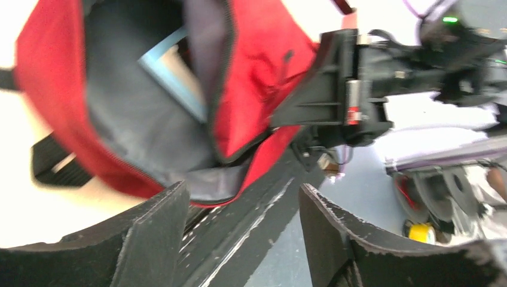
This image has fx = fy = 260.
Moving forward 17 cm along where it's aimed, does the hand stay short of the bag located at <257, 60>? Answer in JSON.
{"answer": true}
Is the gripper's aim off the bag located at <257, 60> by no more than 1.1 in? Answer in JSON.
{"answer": false}
